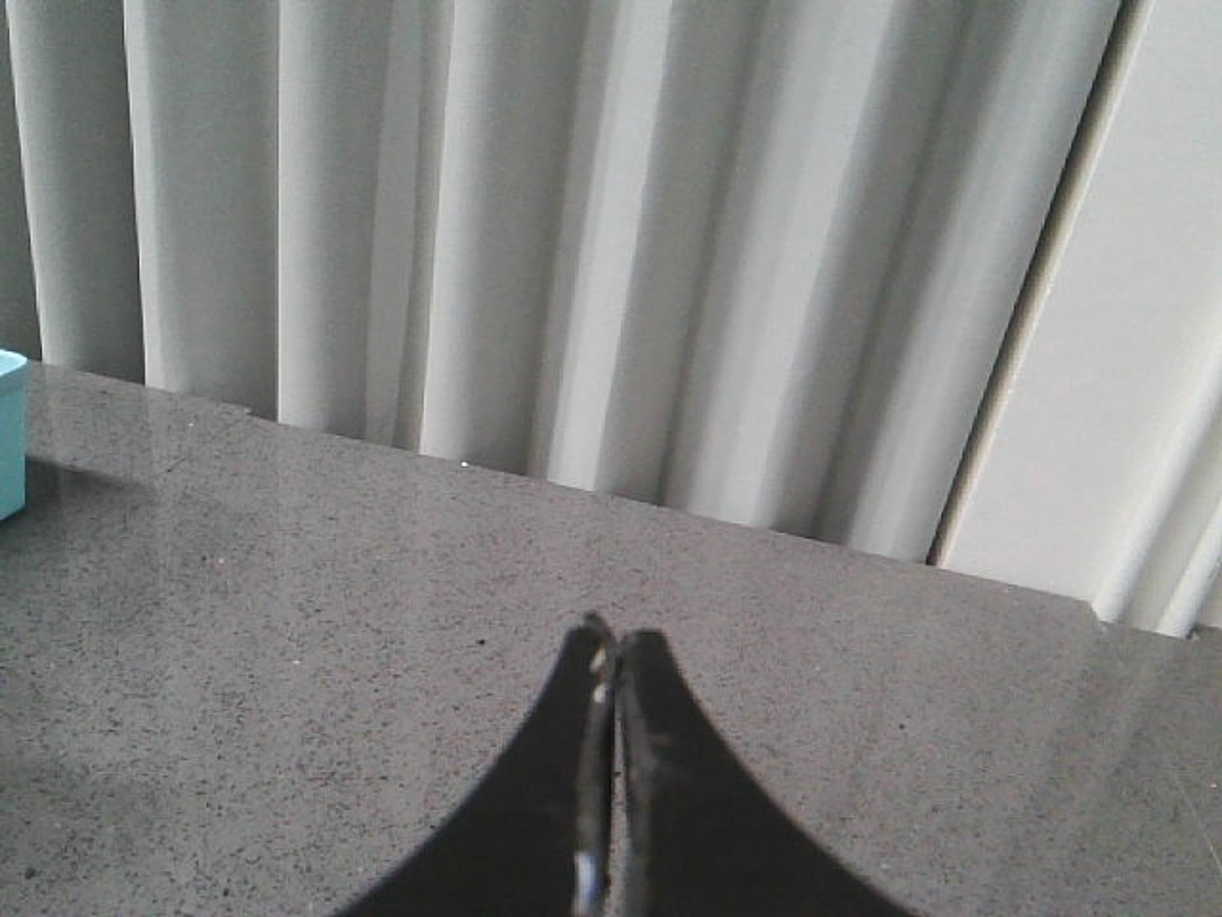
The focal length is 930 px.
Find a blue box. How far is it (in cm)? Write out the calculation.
Position in the image: (10, 436)
Edges: (15, 352), (15, 512)
Span in the image = 512 - 352 = 160 px
True span: about 10.1 cm
Distance from the camera = focal length * true span / span in the image = 930 * 10.1 / 160 = 58.7 cm
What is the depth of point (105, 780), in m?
0.429
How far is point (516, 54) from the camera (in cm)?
62.7
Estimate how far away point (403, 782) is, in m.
0.453
